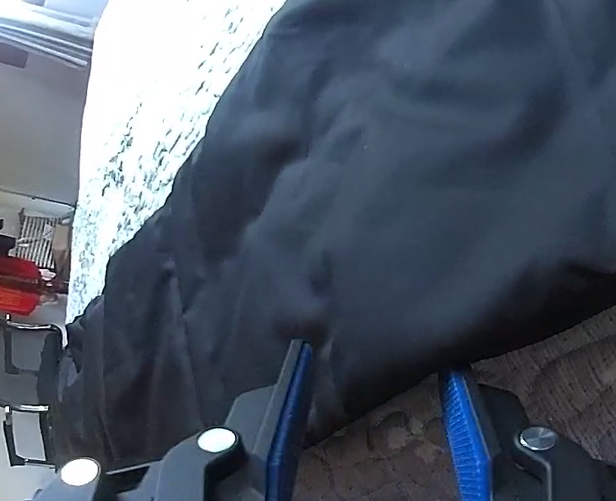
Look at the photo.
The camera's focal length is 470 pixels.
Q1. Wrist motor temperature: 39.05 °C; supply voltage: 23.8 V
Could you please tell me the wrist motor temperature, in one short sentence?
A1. The wrist motor temperature is 39.05 °C.

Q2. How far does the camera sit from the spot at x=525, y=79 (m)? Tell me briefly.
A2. Roughly 0.109 m.

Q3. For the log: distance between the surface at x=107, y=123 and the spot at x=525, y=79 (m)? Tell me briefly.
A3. approx 1.011 m

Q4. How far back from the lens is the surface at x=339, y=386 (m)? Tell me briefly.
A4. About 0.151 m from the camera.

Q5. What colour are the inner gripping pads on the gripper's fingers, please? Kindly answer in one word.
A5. Blue

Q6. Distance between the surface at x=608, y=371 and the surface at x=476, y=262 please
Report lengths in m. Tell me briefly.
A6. Best guess: 0.057 m.

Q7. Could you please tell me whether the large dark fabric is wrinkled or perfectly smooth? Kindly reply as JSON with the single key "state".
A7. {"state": "wrinkled"}

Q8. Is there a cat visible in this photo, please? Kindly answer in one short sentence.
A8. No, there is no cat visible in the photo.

